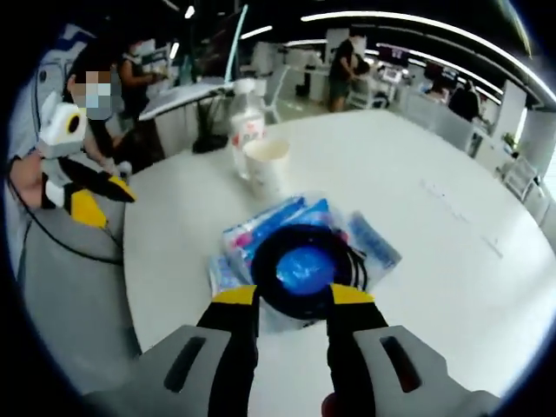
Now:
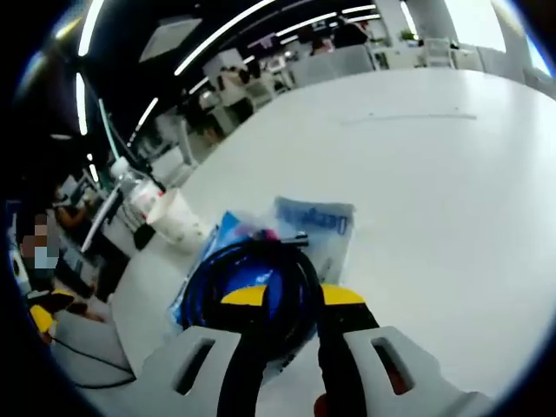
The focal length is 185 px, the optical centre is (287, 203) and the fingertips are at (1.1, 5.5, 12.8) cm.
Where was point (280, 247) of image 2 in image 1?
[350, 252]
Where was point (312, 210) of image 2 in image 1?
[377, 241]
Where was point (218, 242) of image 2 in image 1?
[302, 215]
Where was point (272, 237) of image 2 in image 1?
[345, 240]
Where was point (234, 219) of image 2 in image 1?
[326, 207]
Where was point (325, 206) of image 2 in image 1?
[386, 245]
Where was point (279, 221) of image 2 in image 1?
[349, 230]
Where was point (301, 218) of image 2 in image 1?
[367, 240]
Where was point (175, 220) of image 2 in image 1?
[273, 171]
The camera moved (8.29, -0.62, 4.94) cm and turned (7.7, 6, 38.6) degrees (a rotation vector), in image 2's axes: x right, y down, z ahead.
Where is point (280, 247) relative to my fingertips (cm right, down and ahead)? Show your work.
Same point in image 1: (350, 252)
Lens distortion: too large to triangulate
Depth ≈ 14.6 cm
Right of the camera = (x − centre x) × depth / focal length = (280 − 287) × 14.6 / 185 = -0.6 cm
Down from the camera = (y − centre y) × depth / focal length = (247 − 203) × 14.6 / 185 = 3.5 cm
Offset = (right, down, depth) − fingertips = (-0.6, 3.5, 14.6) − (1.1, 5.5, 12.8) = (-1.7, -2.0, 1.8) cm
Would closing now pinch that exact spot? no
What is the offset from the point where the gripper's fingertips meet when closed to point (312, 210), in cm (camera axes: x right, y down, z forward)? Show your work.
Same point in image 1: (377, 241)
Lens distortion: too large to triangulate
Depth ≈ 16.3 cm
Right of the camera = (x − centre x) × depth / focal length = (312 − 287) × 16.3 / 185 = 2.2 cm
Down from the camera = (y − centre y) × depth / focal length = (210 − 203) × 16.3 / 185 = 0.6 cm
Offset = (right, down, depth) − fingertips = (2.2, 0.6, 16.3) − (1.1, 5.5, 12.8) = (1.1, -4.9, 3.5) cm
Would closing now pinch that exact spot? no
